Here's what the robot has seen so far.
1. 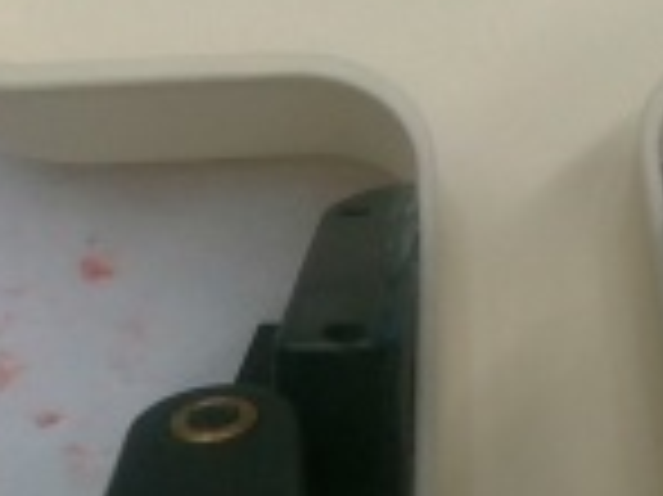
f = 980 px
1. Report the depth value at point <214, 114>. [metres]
0.114
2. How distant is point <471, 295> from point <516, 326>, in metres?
0.006
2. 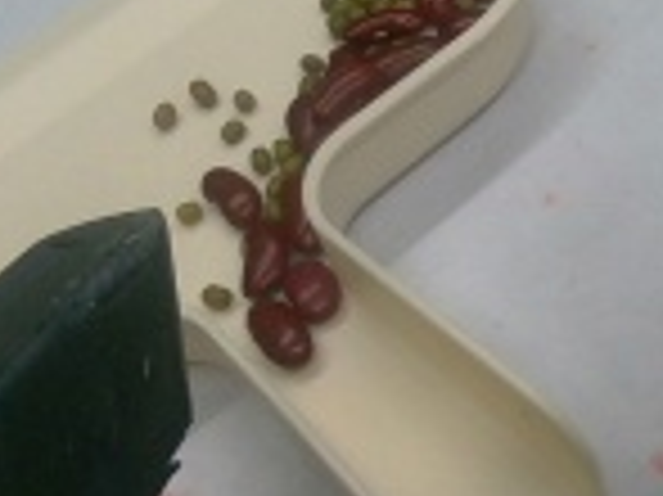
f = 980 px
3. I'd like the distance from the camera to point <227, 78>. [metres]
0.211
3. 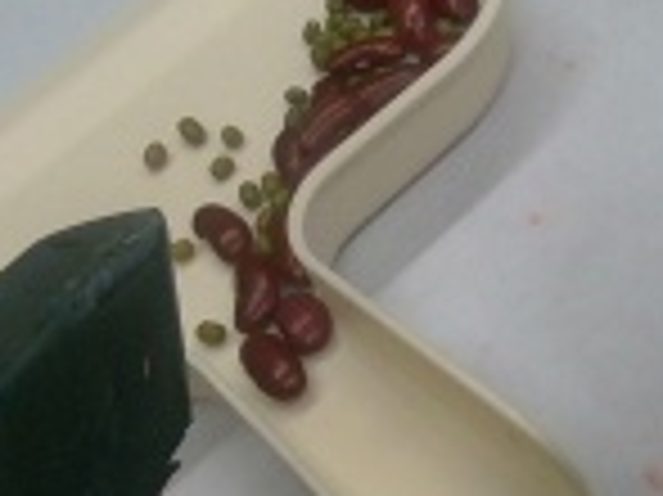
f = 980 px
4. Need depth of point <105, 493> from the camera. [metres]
0.092
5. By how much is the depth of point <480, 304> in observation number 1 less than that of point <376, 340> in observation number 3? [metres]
0.053
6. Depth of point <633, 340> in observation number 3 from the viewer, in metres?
0.149
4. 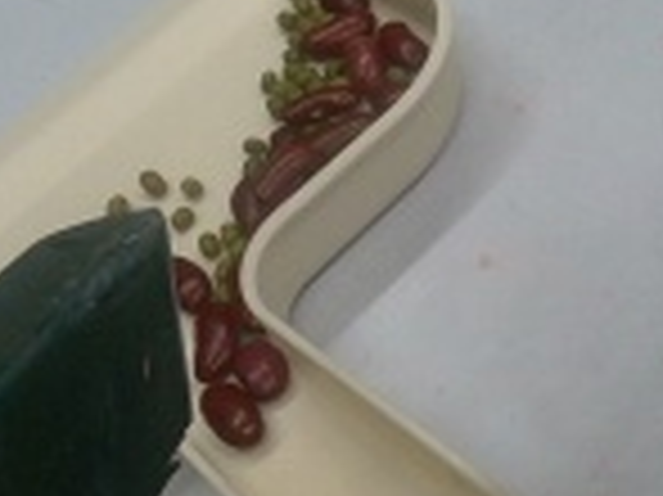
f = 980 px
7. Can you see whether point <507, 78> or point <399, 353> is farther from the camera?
point <507, 78>
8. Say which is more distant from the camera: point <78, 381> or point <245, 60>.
point <245, 60>
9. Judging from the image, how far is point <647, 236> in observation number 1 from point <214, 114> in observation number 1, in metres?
0.050
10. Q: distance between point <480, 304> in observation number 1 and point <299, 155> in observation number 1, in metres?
0.031
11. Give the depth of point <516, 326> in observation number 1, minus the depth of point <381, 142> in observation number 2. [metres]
-0.064
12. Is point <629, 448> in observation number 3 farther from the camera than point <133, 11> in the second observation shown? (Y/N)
N
